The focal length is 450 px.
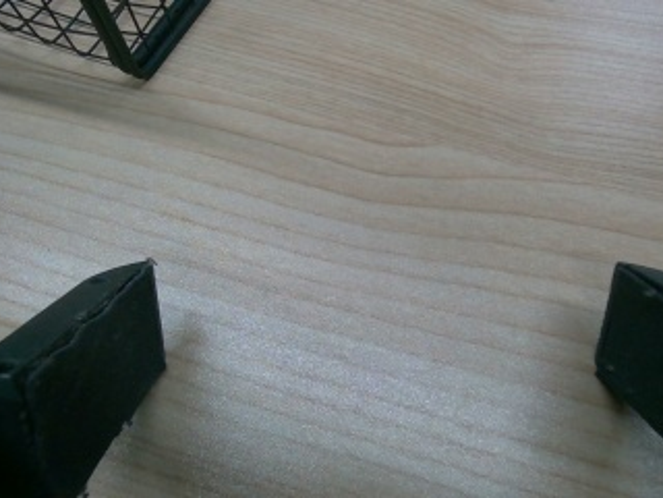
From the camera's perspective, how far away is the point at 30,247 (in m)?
0.110

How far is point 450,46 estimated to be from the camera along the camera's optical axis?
0.455 feet

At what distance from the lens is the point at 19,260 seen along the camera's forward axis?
4.29 inches

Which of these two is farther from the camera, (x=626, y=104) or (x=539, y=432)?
(x=626, y=104)

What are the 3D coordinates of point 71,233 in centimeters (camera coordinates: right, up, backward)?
(-6.4, 0.4, -11.2)

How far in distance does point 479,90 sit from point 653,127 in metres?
0.049

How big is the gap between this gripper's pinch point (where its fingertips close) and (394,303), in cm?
1.3

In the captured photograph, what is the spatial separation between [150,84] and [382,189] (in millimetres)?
77

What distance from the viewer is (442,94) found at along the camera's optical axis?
130 millimetres

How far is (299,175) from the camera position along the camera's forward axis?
118 mm

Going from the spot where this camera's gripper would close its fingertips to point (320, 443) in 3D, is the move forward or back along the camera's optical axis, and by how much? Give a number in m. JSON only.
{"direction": "back", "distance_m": 0.023}

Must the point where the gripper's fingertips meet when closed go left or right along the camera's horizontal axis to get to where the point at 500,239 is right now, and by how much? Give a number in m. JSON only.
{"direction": "right", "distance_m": 0.030}

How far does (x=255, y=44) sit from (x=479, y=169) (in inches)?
3.12

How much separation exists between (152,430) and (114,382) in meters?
0.025

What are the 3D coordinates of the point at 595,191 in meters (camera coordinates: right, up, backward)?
(0.068, 0.015, -0.114)

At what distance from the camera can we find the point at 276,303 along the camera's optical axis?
0.335ft

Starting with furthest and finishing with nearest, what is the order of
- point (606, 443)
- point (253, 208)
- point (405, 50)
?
point (405, 50)
point (253, 208)
point (606, 443)

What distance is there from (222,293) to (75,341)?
0.043 meters

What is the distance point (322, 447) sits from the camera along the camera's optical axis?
0.089 metres

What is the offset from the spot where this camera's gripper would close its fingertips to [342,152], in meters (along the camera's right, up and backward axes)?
(-0.008, 0.032, -0.009)

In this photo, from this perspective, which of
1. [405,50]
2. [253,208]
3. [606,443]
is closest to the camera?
[606,443]

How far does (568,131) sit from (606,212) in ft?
0.086

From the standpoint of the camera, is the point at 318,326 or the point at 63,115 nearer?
the point at 318,326

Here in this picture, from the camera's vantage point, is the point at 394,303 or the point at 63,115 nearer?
the point at 394,303

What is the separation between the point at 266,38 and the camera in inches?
5.58

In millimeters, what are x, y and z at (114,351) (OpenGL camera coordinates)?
(-34, -16, -71)

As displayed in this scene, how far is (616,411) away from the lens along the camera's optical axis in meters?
0.090
